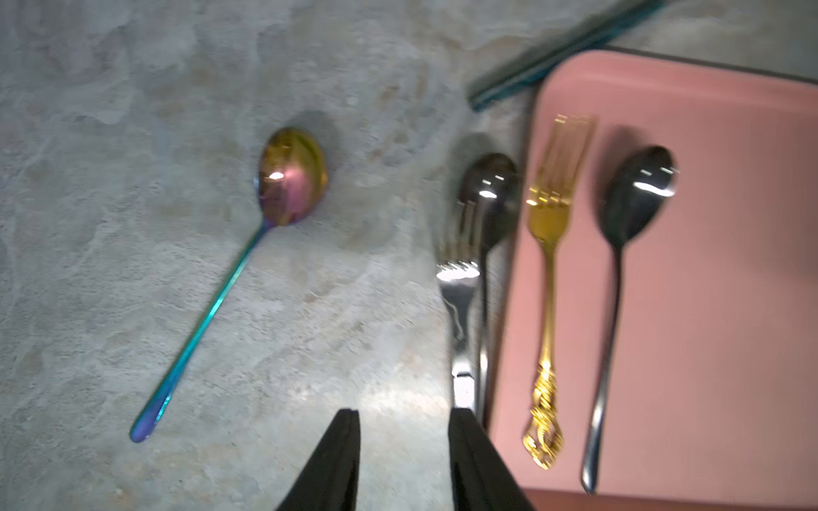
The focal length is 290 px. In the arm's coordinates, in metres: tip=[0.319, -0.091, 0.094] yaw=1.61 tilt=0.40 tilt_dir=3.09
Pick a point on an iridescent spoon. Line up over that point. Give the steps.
Iridescent spoon: pixel (291, 167)
Where the gripper would land: (400, 330)
Offset right in the picture ~ -0.057 m
Offset up in the picture ~ 0.090 m
Picture right, in the arm's axes = (cos(yaw), sin(yaw)) = (cos(1.61), sin(1.61)) = (-0.039, 0.999)
Picture up, in the arm's axes = (-sin(yaw), cos(yaw)) = (-0.999, -0.039)
Move = offset right * picture right + offset up * picture up = -0.057 * (-0.039, 0.999) + 0.090 * (-0.999, -0.039) = (-0.088, -0.060) m
Target = tip + move = (0.319, -0.091) + (-0.088, -0.060) = (0.231, -0.151) m
Length of the move = sqrt((-0.088)**2 + (-0.060)**2) = 0.107 m
Lined up already (within 0.02 m)? 0.107 >= 0.02, so no
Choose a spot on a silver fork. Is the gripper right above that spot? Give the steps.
Silver fork: pixel (458, 268)
Where the gripper would land: (400, 330)
Offset right in the picture ~ 0.037 m
Offset up in the picture ~ 0.037 m
Picture right, in the arm's axes = (cos(yaw), sin(yaw)) = (cos(1.61), sin(1.61)) = (-0.039, 0.999)
Picture up, in the arm's axes = (-sin(yaw), cos(yaw)) = (-0.999, -0.039)
Move = offset right * picture right + offset up * picture up = 0.037 * (-0.039, 0.999) + 0.037 * (-0.999, -0.039) = (-0.038, 0.036) m
Target = tip + move = (0.319, -0.091) + (-0.038, 0.036) = (0.281, -0.055) m
Length of the move = sqrt((-0.038)**2 + 0.036**2) = 0.052 m
Lined up (within 0.02 m)? 0.052 >= 0.02, so no
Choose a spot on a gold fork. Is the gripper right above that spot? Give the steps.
Gold fork: pixel (549, 192)
Where the gripper would land: (400, 330)
Offset right in the picture ~ 0.092 m
Offset up in the picture ~ 0.080 m
Picture right, in the arm's axes = (cos(yaw), sin(yaw)) = (cos(1.61), sin(1.61)) = (-0.039, 0.999)
Picture up, in the arm's axes = (-sin(yaw), cos(yaw)) = (-0.999, -0.039)
Move = offset right * picture right + offset up * picture up = 0.092 * (-0.039, 0.999) + 0.080 * (-0.999, -0.039) = (-0.084, 0.089) m
Target = tip + move = (0.319, -0.091) + (-0.084, 0.089) = (0.235, -0.002) m
Length of the move = sqrt((-0.084)**2 + 0.089**2) = 0.122 m
Lined up (within 0.02 m)? 0.122 >= 0.02, so no
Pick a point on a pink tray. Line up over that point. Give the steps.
Pink tray: pixel (711, 426)
Where the gripper would land: (400, 330)
Offset right in the picture ~ 0.215 m
Offset up in the picture ~ -0.067 m
Picture right, in the arm's axes = (cos(yaw), sin(yaw)) = (cos(1.61), sin(1.61)) = (-0.039, 0.999)
Picture up, in the arm's axes = (-sin(yaw), cos(yaw)) = (-0.999, -0.039)
Move = offset right * picture right + offset up * picture up = 0.215 * (-0.039, 0.999) + (-0.067) * (-0.999, -0.039) = (0.059, 0.217) m
Target = tip + move = (0.319, -0.091) + (0.059, 0.217) = (0.378, 0.126) m
Length of the move = sqrt(0.059**2 + 0.217**2) = 0.225 m
Lined up already (within 0.02 m)? 0.225 >= 0.02, so no
